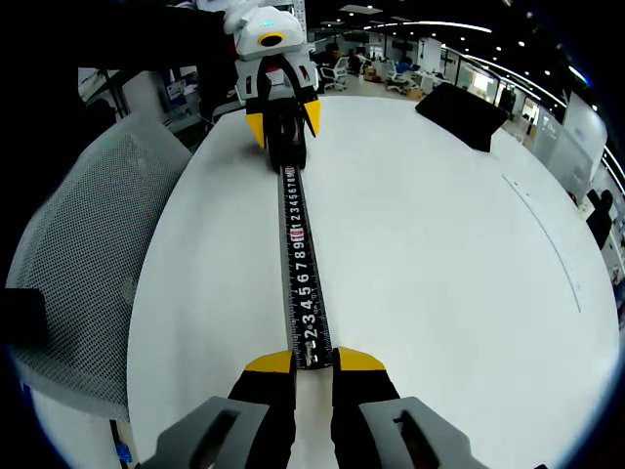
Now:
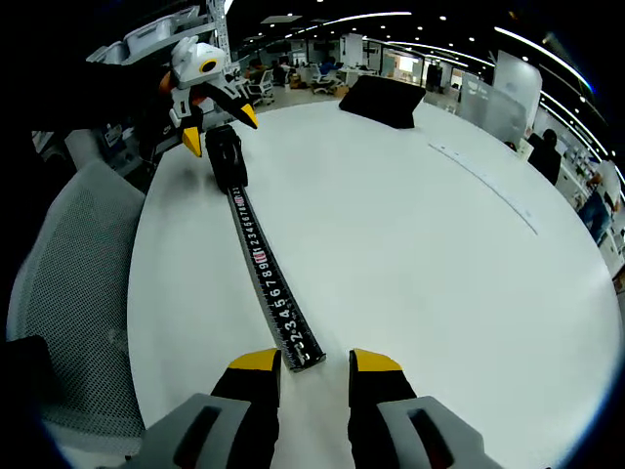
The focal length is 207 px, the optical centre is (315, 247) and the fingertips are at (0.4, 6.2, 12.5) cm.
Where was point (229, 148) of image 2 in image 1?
[289, 122]
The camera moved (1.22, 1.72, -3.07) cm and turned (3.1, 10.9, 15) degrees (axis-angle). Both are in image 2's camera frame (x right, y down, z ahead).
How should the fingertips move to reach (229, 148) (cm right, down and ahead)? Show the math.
In image 1: (289, 122)
Lens distortion: too large to triangulate
Estimated depth: about 24.3 cm
Right of the camera: about -11.8 cm
Down from the camera: about -13.6 cm
Offset = (right, down, depth) - fingertips = (-11.8, -13.6, 24.3) - (0.4, 6.2, 12.5) = (-12.2, -19.8, 11.8) cm
Between the fingers? no
